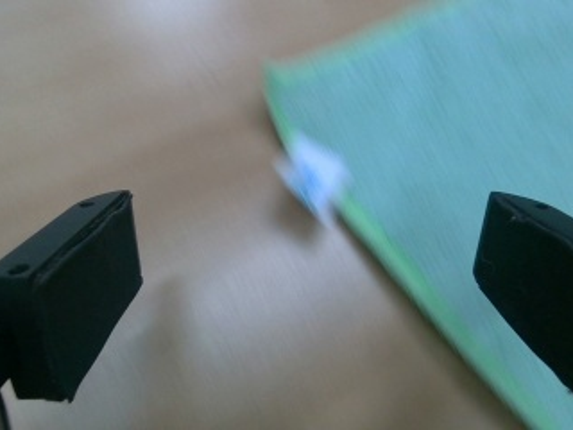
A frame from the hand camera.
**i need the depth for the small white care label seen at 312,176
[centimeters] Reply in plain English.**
I'd say 14.1 cm.

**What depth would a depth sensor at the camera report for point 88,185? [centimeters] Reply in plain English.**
Maybe 13.5 cm.

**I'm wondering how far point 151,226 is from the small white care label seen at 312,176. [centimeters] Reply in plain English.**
The distance is about 5.9 cm.

